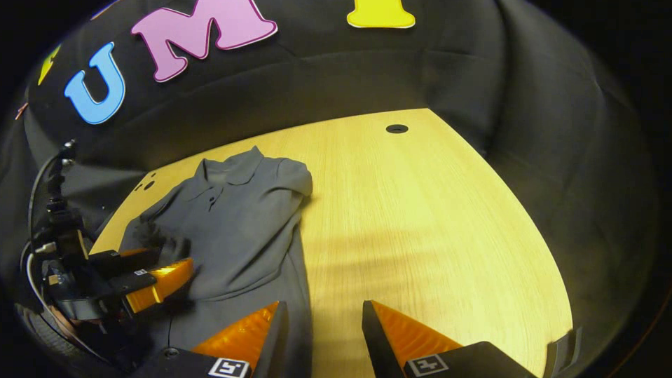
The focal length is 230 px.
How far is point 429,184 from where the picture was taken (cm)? ~35.6 cm
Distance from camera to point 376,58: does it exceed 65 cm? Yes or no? no
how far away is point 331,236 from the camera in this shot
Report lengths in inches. ~12.0 in
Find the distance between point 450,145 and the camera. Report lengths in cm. ~44.3 cm
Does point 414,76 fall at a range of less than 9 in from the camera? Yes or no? no
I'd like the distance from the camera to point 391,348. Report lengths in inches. ~3.1 in
